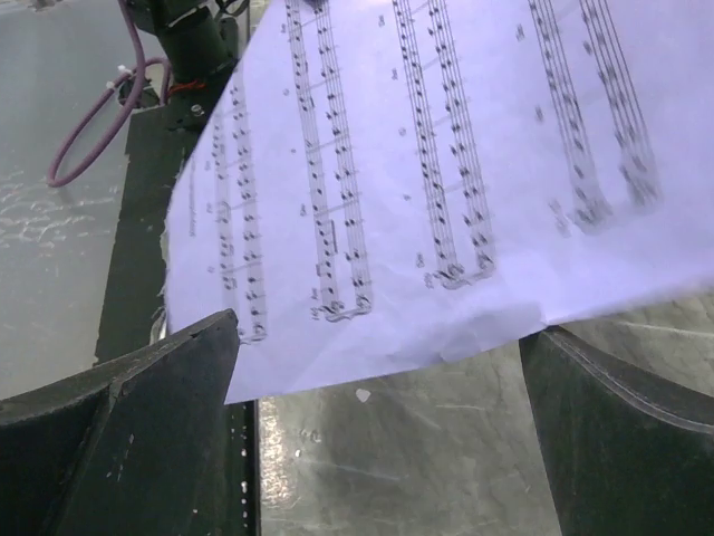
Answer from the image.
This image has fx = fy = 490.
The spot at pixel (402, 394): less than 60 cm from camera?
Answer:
yes
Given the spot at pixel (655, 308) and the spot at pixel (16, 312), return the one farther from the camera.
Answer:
the spot at pixel (16, 312)
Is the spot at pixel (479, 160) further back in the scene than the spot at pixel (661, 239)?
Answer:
yes
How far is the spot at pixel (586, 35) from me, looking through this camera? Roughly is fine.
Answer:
14 cm
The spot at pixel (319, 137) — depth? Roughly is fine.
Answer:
20 cm
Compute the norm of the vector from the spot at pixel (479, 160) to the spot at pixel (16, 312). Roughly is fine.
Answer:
42 cm
